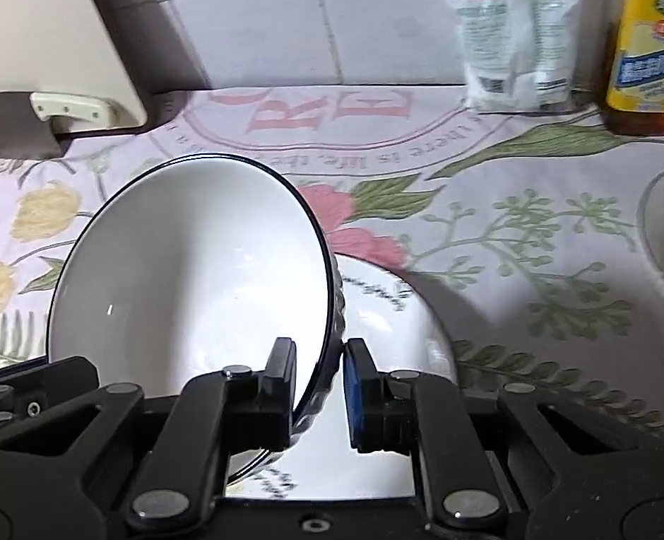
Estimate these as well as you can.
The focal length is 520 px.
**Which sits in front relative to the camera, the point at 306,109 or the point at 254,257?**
point at 254,257

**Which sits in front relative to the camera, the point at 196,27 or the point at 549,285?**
point at 549,285

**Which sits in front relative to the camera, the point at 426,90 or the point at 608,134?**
point at 608,134

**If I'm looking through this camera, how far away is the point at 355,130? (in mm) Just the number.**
480

